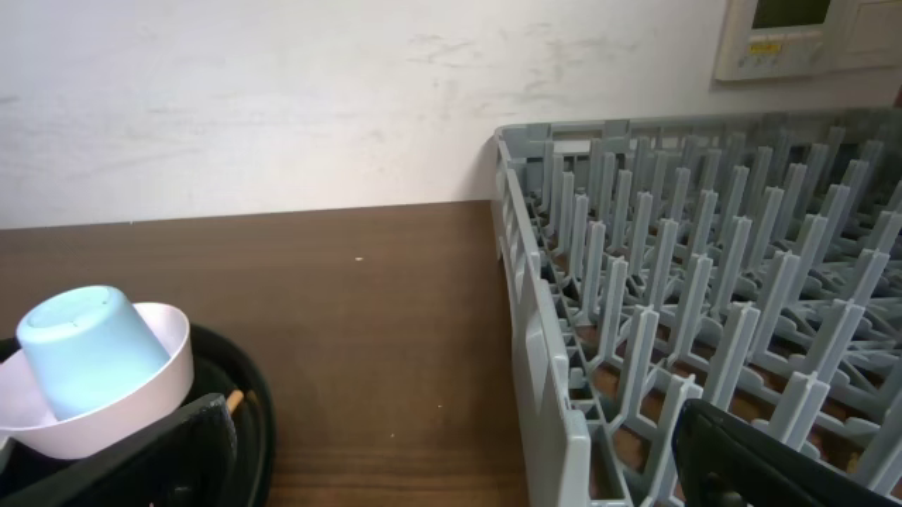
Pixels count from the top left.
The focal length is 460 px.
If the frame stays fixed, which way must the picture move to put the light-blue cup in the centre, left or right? right
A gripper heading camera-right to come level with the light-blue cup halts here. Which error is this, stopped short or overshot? overshot
